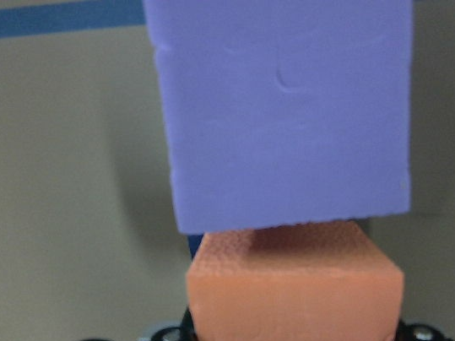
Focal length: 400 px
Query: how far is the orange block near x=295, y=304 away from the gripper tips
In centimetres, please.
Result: 5.3
